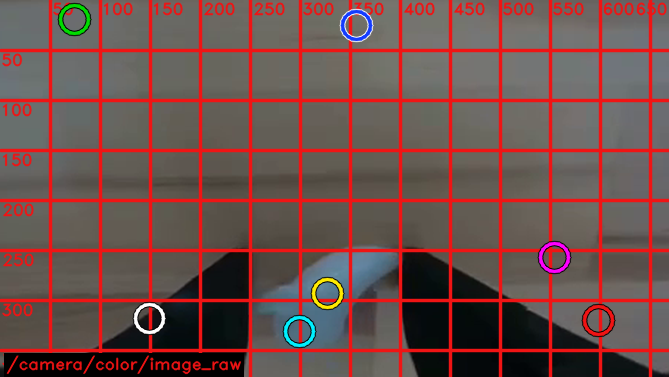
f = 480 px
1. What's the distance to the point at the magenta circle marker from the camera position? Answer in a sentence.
That's 118 mm.
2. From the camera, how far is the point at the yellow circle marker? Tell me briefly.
109 mm.
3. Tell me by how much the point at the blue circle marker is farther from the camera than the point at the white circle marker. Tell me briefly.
28 mm, approximately.
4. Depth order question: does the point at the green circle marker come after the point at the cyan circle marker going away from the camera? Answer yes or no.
No.
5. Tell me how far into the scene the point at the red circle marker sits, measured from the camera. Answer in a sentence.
It's 124 mm away.
